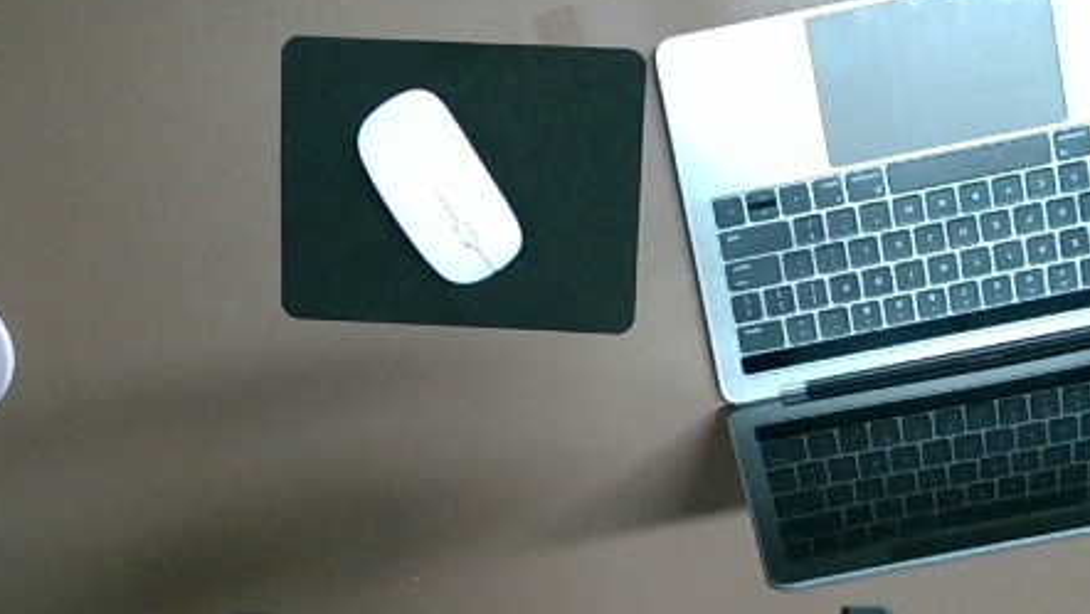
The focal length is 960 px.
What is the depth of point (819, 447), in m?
0.48
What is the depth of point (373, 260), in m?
0.55
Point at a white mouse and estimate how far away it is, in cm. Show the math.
Pixel: (432, 181)
Opposite edges: (384, 105), (492, 276)
Apparent size = sqrt((492 - 384)^2 + (276 - 105)^2) = 202 px
Real size ≈ 11.2 cm
Distance from the camera = focal length * real size / apparent size = 960 * 11.2 / 202 = 53.2 cm
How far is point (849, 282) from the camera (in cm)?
54.1
